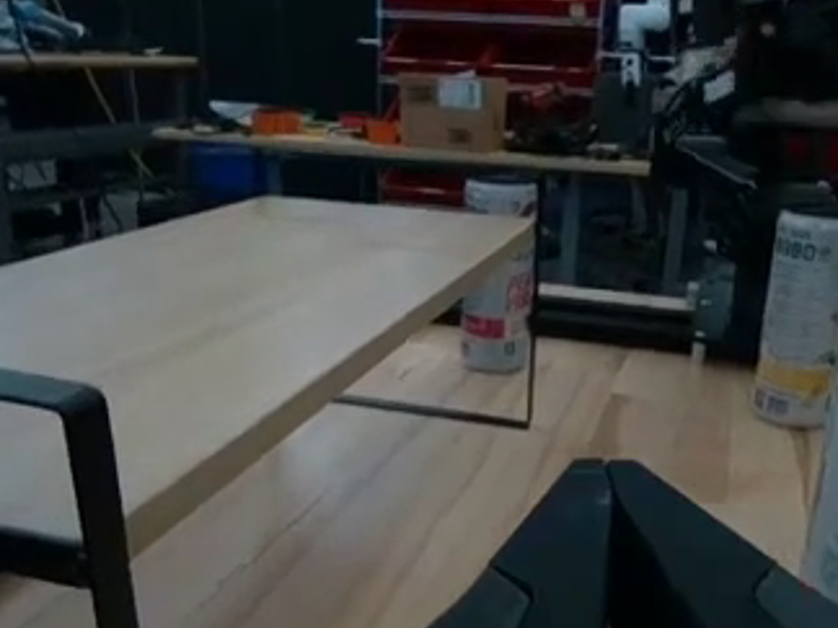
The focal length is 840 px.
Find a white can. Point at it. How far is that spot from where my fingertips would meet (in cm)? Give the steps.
Where the fingertips would meet: at (613, 502), depth ≈ 11.0 cm
White can: at (816, 246), depth ≈ 58.0 cm
Ahead = object depth - fingertip depth = 58.0 - 11.0 = 47.0 cm
Right of the fingertips ≈ 18.4 cm
Down from the fingertips ≈ -9.5 cm
Straight-line distance = √(ahead² + right² + down²) = √(47.0² + 18.4² + (-9.5)²) = 51.4 cm
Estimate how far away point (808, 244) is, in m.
0.58
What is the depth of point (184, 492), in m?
0.21
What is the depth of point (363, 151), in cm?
281.3
